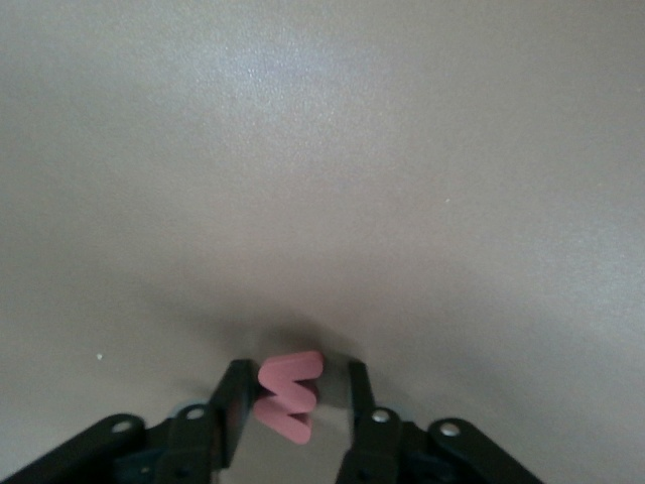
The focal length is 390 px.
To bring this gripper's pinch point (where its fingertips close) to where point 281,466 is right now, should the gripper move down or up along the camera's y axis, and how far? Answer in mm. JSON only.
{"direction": "down", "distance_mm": 33}

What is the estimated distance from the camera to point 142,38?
0.483 feet

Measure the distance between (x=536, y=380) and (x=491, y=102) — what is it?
0.361 feet

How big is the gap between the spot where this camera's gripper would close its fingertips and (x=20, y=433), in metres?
0.12

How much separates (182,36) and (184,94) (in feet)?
0.07

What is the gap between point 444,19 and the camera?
143mm

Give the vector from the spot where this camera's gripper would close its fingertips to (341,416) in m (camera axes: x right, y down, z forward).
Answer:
(0.017, 0.011, -0.005)

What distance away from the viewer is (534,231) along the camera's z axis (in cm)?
14.9

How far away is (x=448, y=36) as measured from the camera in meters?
0.14

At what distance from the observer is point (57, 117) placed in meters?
0.15

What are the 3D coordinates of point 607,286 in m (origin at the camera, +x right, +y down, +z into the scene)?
(0.109, 0.017, 0.150)

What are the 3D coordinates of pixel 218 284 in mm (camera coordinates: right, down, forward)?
(-42, 16, 155)

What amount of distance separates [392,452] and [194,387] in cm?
9.4

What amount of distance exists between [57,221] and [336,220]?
11.1 cm

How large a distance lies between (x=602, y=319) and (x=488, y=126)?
0.09 m

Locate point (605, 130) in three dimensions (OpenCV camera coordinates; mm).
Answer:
(105, -42, 144)

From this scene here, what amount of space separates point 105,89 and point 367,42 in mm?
102

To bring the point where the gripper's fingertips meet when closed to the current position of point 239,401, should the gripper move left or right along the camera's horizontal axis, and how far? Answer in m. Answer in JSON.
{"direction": "left", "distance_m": 0.021}

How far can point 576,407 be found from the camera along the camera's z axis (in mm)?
155

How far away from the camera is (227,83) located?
14.8cm

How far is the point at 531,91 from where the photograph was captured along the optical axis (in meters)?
0.14

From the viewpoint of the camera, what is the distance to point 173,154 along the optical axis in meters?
0.15
